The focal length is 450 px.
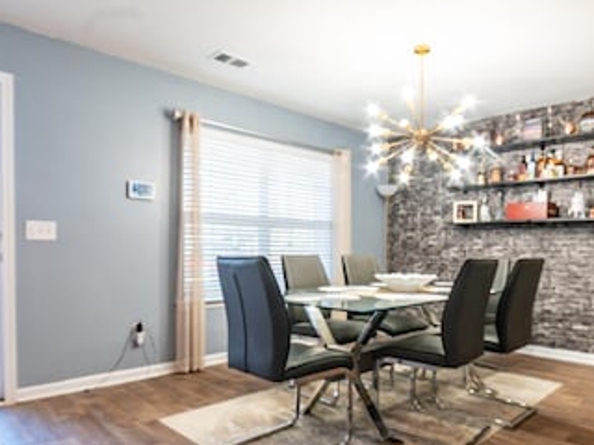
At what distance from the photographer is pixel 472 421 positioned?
255 cm

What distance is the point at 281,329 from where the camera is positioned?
2.12 m

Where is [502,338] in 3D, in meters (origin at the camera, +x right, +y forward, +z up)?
(1.30, 2.64, -0.73)

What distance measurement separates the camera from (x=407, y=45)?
3302mm

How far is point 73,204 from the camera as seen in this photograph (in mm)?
3600

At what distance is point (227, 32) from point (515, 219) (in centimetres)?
320

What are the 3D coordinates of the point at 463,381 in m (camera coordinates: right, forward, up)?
(1.34, 3.35, -1.27)

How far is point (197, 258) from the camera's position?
4071 mm

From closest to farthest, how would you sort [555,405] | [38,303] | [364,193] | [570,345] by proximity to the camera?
1. [555,405]
2. [38,303]
3. [570,345]
4. [364,193]

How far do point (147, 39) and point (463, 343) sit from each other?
120 inches

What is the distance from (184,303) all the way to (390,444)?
7.38 ft

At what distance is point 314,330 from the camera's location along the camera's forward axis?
319 cm

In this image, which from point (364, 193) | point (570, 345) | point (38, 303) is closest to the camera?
point (38, 303)

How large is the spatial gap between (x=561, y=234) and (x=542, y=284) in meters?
0.54

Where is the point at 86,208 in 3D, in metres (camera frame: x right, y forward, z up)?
(-1.57, 3.65, 0.08)

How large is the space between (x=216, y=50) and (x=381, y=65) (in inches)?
51.2

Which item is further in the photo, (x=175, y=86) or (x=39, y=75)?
(x=175, y=86)

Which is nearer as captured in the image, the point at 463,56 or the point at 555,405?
the point at 555,405

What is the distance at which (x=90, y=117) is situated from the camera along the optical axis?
370 centimetres

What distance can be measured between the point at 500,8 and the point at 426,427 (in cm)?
258

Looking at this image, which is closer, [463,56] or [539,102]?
[463,56]

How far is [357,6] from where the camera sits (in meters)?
2.84

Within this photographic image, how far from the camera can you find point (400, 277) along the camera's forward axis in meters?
3.09
